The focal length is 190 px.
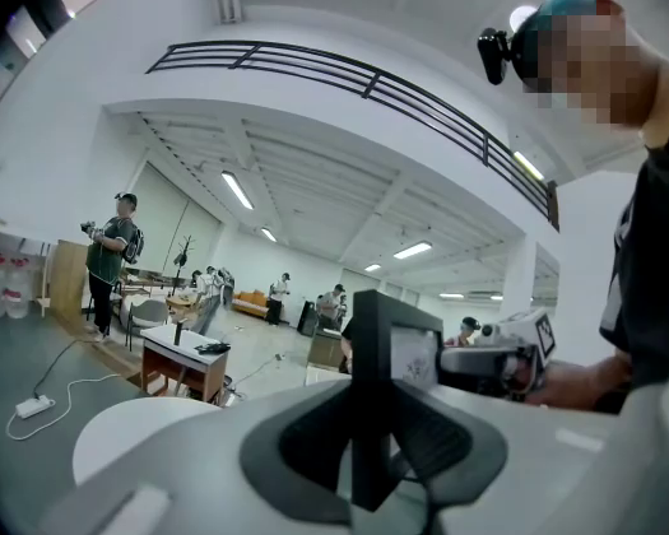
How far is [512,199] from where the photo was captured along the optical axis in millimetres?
1531

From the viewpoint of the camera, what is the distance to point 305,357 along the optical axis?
12.731ft

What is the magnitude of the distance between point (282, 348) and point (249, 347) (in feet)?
2.498

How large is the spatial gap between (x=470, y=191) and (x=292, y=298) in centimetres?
493.5

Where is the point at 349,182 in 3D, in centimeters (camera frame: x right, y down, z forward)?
(18.2, -114.8, 251.4)

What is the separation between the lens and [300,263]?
5629mm

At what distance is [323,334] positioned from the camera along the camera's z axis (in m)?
3.579

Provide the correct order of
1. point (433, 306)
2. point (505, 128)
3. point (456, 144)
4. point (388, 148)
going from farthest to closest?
point (433, 306)
point (505, 128)
point (456, 144)
point (388, 148)

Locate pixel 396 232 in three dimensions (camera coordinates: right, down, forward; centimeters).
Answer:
(116.8, -68.4, 350.8)

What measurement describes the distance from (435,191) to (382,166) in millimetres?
679

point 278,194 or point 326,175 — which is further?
point 278,194

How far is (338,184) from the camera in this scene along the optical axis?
2.631 meters

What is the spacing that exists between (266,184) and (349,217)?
5.211ft

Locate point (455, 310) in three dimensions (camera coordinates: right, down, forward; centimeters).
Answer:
(330.3, 114.8, 454.1)

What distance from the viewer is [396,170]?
1.919 metres

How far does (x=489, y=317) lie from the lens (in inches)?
160.34

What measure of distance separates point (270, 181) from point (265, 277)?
2.993 metres

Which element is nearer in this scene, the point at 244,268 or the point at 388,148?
the point at 388,148

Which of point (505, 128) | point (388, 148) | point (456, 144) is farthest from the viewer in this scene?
point (505, 128)

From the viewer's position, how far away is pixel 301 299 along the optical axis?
5459 mm

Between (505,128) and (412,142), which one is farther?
(505,128)

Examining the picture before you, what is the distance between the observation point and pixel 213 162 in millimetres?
2891

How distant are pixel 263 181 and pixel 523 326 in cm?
361.3
